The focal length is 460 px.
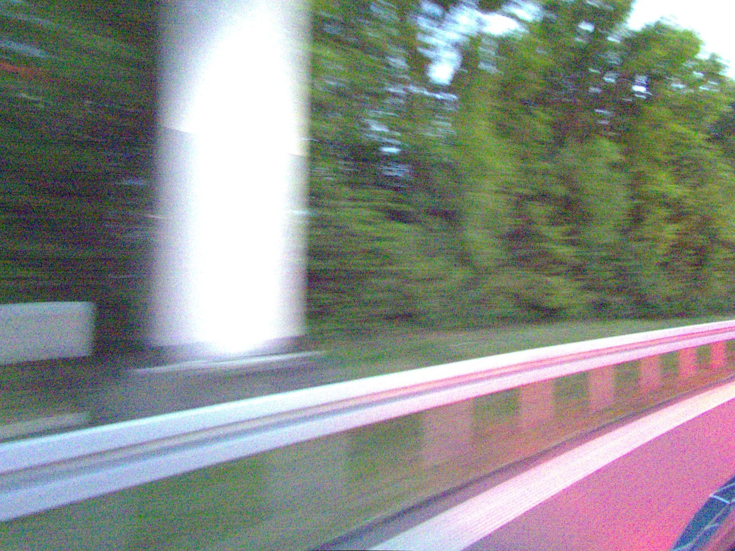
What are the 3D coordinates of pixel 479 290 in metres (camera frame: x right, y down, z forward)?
(2.44, 0.32, 9.99)

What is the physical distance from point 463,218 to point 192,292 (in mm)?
7304

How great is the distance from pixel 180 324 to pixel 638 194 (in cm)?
1625

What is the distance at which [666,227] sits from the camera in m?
16.0

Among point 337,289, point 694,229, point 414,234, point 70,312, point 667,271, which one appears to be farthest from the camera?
point 694,229

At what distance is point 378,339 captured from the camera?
8.07m

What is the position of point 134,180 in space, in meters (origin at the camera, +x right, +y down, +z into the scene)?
(-2.72, -1.07, 5.26)

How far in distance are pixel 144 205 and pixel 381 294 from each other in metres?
4.25

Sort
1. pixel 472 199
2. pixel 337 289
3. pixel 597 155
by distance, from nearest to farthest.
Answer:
pixel 337 289
pixel 472 199
pixel 597 155

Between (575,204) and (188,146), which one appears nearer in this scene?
(188,146)

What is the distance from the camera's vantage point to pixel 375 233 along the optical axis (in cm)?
830

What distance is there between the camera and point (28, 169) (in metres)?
4.79

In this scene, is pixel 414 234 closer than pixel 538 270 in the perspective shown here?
Yes

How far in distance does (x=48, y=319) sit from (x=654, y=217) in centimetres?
1611

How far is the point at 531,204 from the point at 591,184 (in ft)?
8.26

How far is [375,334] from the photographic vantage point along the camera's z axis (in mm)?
8195

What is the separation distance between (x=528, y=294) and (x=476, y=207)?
3254 millimetres

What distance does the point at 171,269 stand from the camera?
13.9 ft

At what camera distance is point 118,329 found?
5.41 m

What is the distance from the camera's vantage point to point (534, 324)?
11.3 meters

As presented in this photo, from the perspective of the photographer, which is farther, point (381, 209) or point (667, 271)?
point (667, 271)

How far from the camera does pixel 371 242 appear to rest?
300 inches

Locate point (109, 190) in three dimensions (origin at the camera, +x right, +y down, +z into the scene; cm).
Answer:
(-278, -88, 484)
